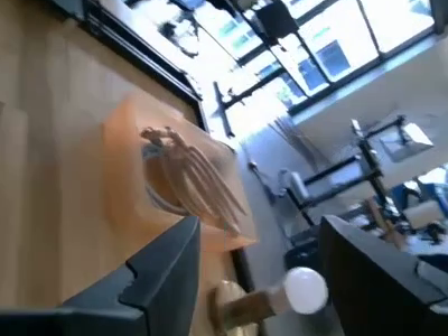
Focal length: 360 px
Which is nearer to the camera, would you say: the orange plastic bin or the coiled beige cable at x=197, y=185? The orange plastic bin
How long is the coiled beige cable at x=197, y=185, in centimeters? Roughly 18.0cm
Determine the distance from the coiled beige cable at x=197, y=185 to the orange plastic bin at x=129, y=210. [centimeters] Roughly 10.7cm
